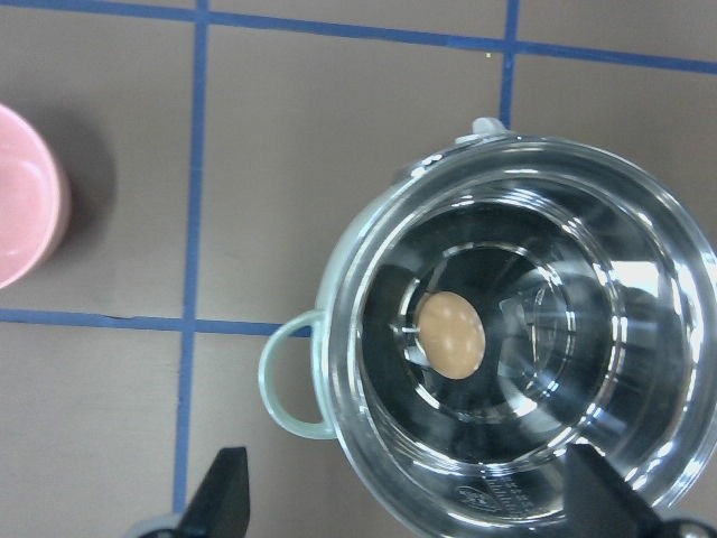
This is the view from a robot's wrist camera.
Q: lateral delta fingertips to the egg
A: Close to 4.5 centimetres right.
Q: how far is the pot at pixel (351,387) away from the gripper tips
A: 11.8 centimetres away.
